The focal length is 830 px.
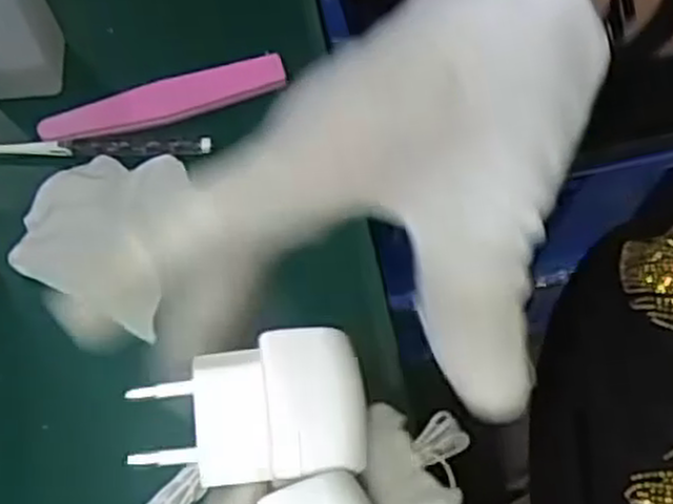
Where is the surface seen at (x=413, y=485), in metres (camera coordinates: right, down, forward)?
(0.021, 0.063, 0.223)

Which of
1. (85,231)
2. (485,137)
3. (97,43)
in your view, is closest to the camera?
(485,137)

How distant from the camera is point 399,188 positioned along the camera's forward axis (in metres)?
0.208

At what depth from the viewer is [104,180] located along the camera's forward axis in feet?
1.833

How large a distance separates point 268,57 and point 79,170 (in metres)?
0.156

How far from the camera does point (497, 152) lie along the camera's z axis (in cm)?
20.9

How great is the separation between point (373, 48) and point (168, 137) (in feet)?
1.199

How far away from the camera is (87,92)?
24.08 inches

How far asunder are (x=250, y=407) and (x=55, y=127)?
0.414 metres

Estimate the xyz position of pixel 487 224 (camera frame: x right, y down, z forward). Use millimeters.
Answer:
(38, -7, 208)

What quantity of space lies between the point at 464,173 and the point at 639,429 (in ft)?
0.847

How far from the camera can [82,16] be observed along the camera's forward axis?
0.616 metres

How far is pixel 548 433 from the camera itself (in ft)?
1.367

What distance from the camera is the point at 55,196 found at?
0.542m

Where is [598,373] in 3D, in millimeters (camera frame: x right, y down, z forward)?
(130, 60, 414)

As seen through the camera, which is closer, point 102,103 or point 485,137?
point 485,137

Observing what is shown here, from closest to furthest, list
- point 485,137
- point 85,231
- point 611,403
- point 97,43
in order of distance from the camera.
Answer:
point 485,137, point 611,403, point 85,231, point 97,43

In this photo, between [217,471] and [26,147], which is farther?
[26,147]

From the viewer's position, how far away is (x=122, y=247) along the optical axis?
1.805ft

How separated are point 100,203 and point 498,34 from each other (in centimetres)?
38.7

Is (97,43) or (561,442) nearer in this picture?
(561,442)

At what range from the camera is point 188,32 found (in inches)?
25.01

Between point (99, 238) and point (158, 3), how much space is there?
199mm
